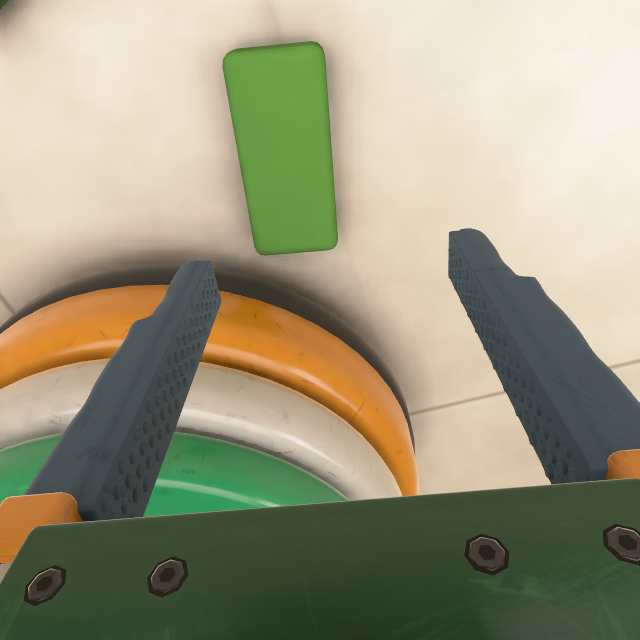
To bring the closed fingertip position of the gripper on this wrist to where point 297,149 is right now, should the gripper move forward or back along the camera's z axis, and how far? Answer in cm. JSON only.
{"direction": "forward", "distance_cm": 15.8}

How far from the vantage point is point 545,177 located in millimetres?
370

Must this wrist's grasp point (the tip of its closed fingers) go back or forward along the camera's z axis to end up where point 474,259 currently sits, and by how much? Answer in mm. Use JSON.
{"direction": "back", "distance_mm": 28}

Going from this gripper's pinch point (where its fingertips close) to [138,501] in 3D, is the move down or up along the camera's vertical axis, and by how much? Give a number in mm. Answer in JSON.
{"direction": "down", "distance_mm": 54}

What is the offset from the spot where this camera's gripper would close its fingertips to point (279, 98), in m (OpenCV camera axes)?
(-0.029, -0.123, 0.140)

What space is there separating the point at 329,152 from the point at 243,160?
0.059 m

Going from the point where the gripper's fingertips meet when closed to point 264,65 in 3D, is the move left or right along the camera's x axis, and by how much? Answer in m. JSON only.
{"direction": "left", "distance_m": 0.038}

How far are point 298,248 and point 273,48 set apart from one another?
0.133 m

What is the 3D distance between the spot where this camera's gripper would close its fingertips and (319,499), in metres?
0.180

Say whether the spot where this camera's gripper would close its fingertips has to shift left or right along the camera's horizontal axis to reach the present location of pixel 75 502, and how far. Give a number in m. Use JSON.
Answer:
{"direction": "left", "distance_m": 0.045}

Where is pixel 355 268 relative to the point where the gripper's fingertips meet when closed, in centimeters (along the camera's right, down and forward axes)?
(2.7, -2.6, 24.5)

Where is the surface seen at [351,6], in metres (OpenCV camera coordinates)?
(0.020, -0.200, 0.307)

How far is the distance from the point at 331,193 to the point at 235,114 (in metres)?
0.083

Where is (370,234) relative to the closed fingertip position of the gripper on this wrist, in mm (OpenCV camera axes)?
(38, -52, 228)

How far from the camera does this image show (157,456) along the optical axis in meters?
0.107

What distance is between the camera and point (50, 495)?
0.080 m

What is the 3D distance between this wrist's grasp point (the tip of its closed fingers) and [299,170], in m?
0.187

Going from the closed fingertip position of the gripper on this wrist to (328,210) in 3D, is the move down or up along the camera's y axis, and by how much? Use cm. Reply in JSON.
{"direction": "up", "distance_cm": 6.1}

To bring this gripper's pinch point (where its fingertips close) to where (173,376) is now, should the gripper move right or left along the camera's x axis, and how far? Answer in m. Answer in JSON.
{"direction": "left", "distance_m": 0.040}

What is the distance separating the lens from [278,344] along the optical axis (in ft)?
1.092
